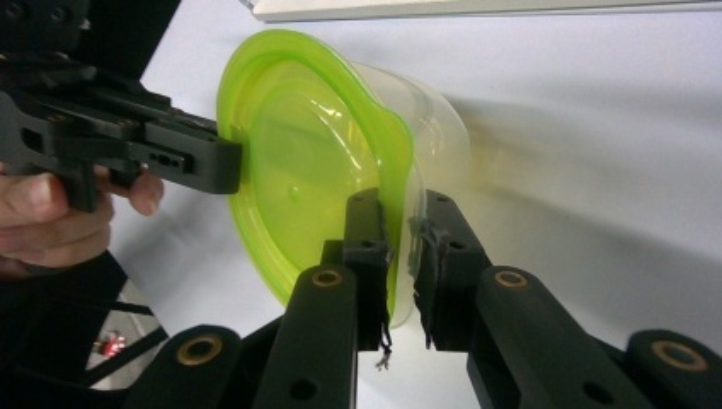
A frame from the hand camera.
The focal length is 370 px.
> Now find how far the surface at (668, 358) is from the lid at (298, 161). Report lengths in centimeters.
10.9
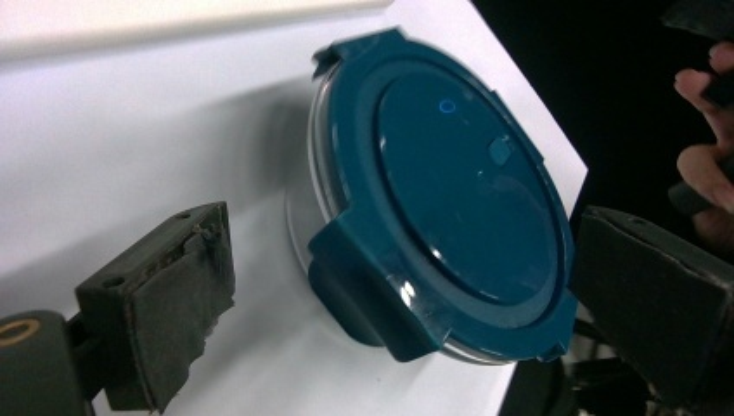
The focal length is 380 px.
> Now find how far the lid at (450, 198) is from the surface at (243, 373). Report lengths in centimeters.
10.2
